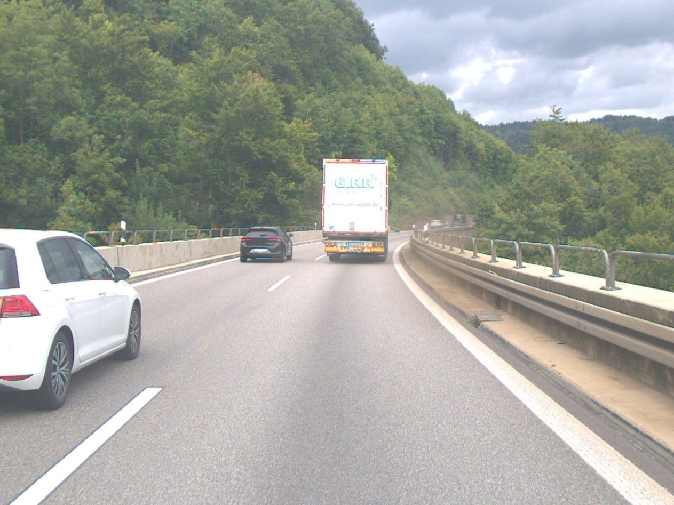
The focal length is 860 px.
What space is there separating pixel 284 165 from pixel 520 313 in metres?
61.2

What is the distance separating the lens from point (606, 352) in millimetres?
9014

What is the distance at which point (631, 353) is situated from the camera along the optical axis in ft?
26.8

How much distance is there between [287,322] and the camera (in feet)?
44.8

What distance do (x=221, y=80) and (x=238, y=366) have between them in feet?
232

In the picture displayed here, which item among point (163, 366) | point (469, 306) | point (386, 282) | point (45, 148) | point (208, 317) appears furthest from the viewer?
point (45, 148)

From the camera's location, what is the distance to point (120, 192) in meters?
58.3

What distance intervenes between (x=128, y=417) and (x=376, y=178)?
26.2 m

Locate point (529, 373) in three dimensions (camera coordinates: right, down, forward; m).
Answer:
(2.04, 1.22, 9.17)

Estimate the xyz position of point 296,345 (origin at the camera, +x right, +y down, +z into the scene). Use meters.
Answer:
(-0.52, 1.13, 11.06)

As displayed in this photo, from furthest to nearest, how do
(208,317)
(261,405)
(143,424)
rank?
(208,317) > (261,405) > (143,424)

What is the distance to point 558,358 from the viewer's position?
9367 mm

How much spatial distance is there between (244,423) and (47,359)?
1.60 m

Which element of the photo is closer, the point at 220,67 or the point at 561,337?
the point at 561,337

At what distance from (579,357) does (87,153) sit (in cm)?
5658

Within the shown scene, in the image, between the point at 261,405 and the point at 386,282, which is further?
the point at 386,282

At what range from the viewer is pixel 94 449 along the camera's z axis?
19.3ft

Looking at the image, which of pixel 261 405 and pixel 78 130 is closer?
pixel 261 405

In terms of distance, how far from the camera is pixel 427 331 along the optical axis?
1263 cm

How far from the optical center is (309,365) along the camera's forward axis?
9.54 metres

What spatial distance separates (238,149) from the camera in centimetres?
7056

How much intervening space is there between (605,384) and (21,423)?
492 centimetres

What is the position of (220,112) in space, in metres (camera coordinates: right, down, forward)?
(-9.56, -10.89, 70.11)
